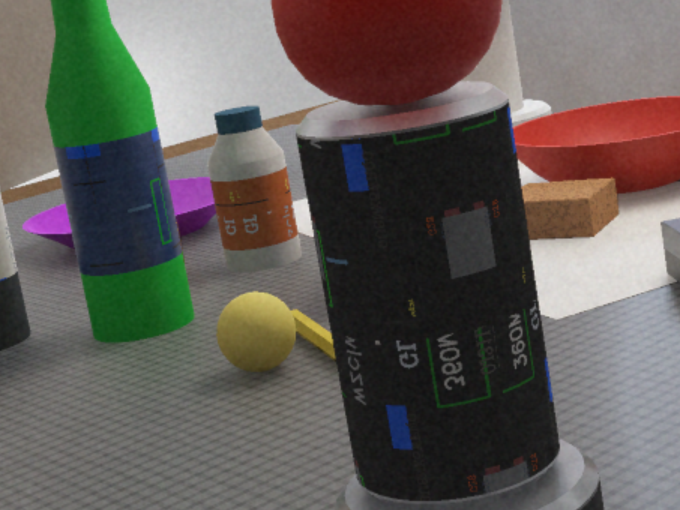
Question: Next: the box near (569, 207) or the surface at (541, 416), which is closer to the camera? Answer in JSON.
Answer: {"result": "surface at (541, 416)"}

Question: Estimate how far from the lens the surface at (113, 221) is. I need it in mm. Answer in JSON.
Answer: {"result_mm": 797}

Question: What's the distance from my viewpoint to the bottle near (110, 158)? I need it in mm. Answer in JSON.
Answer: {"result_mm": 790}

Question: Next: the surface at (485, 156) or the surface at (146, 395), which is closer to the camera? Answer in JSON.
Answer: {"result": "surface at (485, 156)"}

Question: depth from camera for the surface at (583, 221)
I need it in mm. Answer in JSON.
Answer: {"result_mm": 862}

Question: the depth at the surface at (550, 212)? I need it in mm. Answer in JSON.
Answer: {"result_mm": 870}

Question: What's the z-distance of the surface at (427, 360) from the camera? I need it in mm. Answer in JSON.
Answer: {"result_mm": 418}

Question: Please determine how far apart the bottle near (110, 158) and the box near (569, 207) are. I need it in mm. Answer in JSON.
Answer: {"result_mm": 279}

